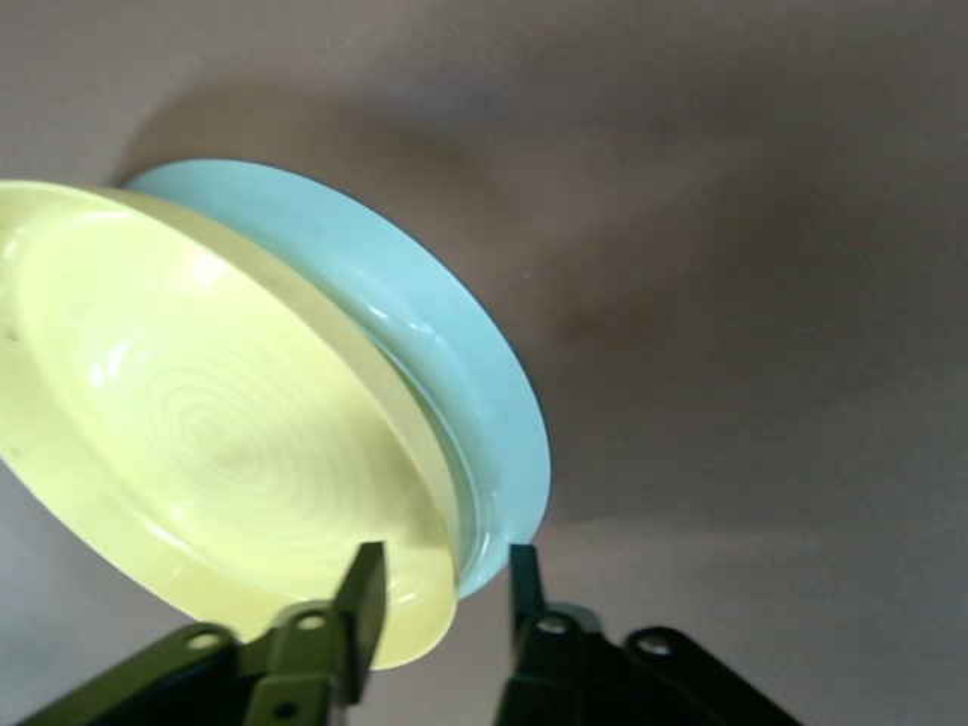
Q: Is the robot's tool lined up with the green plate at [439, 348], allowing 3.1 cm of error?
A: no
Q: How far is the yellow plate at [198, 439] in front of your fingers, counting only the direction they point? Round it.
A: 2 in in the pointing direction.
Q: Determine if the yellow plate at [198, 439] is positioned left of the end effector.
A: yes
